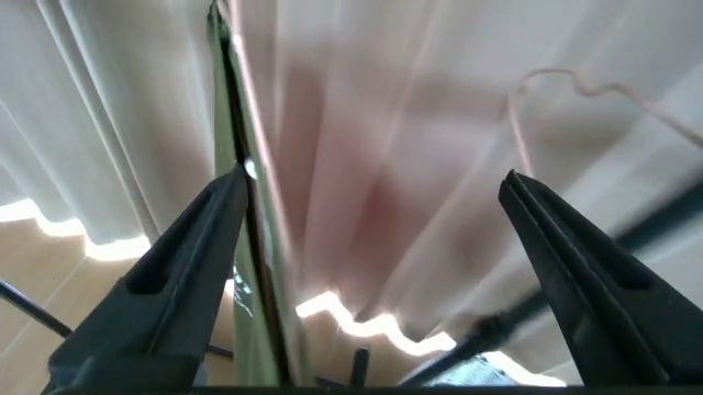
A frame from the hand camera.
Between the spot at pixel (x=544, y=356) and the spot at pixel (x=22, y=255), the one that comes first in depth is the spot at pixel (x=544, y=356).
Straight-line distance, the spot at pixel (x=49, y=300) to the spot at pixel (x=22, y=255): 6.2 inches.
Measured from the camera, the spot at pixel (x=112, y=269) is 42.1 inches away.
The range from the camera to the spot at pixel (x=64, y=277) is 40.5 inches.
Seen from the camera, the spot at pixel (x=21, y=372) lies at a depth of 36.8 inches.
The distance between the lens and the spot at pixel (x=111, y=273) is 41.9 inches.
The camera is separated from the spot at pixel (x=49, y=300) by 40.3 inches.
